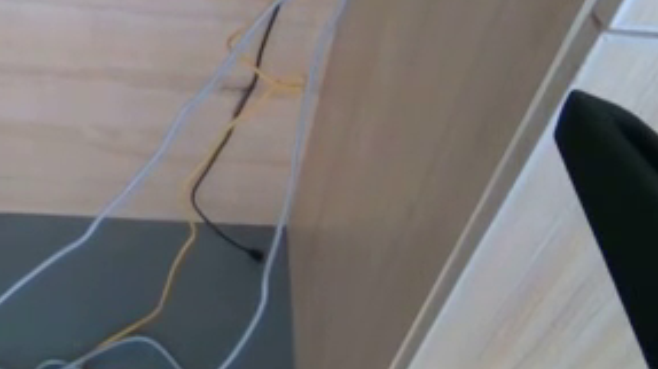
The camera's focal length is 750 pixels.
Prompt: Is point 319,225 set back farther from the camera than point 480,338?
A) No
B) Yes
Response: B

Prompt: Is point 505,127 set back farther from the camera than point 221,147?
A) Yes
B) No
Response: B

Prompt: Is point 239,333 set back farther from the camera than point 232,46?
A) Yes
B) No
Response: A

